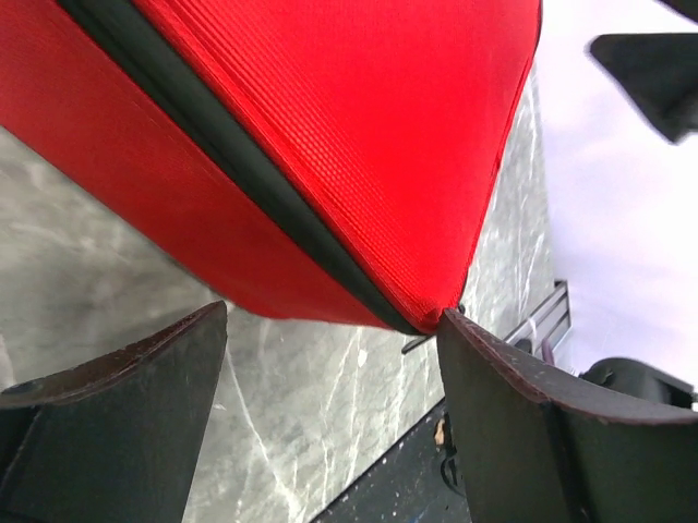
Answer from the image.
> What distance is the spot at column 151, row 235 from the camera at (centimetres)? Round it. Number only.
17
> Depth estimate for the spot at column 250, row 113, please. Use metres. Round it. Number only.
0.09
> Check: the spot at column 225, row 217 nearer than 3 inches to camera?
Nope.
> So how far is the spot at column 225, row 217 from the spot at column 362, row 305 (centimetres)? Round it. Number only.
5
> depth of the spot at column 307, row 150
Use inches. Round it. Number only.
4
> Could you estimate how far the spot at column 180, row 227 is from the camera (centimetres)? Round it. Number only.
14
